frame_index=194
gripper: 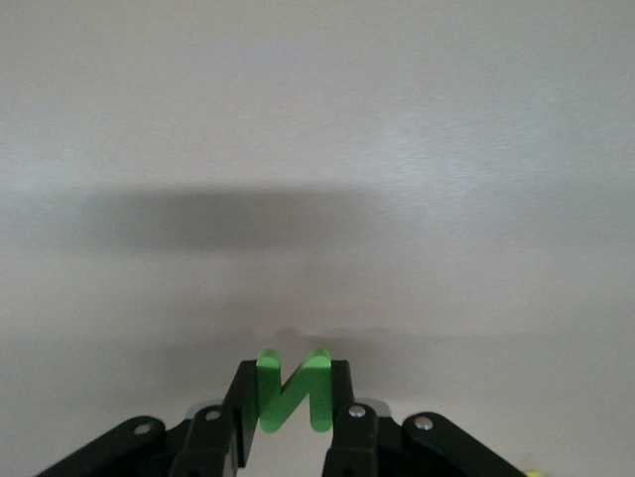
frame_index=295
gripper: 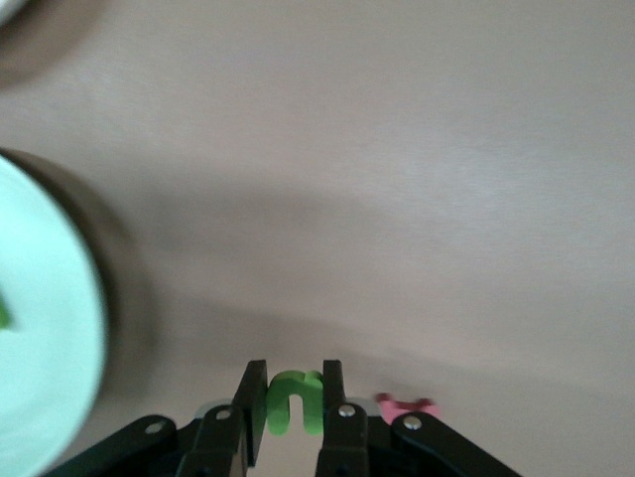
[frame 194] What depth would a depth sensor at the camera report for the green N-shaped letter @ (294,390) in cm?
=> Approx. 14.8 centimeters.
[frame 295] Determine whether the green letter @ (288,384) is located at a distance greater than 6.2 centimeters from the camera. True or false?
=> True.
